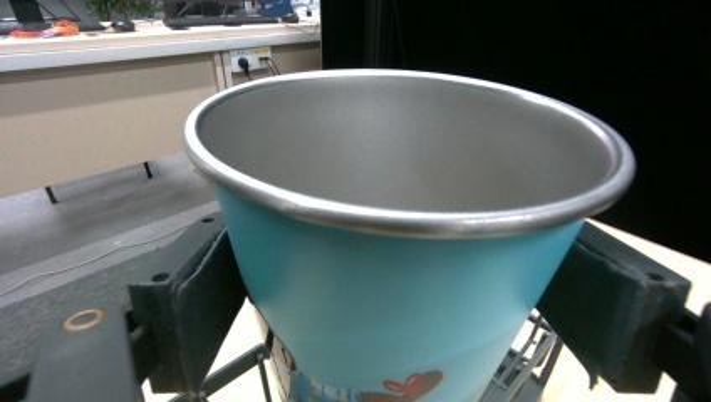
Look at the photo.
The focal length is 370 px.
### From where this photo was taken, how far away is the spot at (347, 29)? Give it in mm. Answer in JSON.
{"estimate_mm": 1182}

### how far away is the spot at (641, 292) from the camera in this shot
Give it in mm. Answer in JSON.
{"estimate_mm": 64}

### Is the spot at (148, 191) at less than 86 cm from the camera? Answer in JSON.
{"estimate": false}

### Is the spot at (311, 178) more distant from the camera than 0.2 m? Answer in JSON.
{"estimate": false}

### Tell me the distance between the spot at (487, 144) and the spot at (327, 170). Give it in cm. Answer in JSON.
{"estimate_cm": 5.1}

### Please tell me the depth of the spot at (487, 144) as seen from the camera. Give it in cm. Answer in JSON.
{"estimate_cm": 10.8}

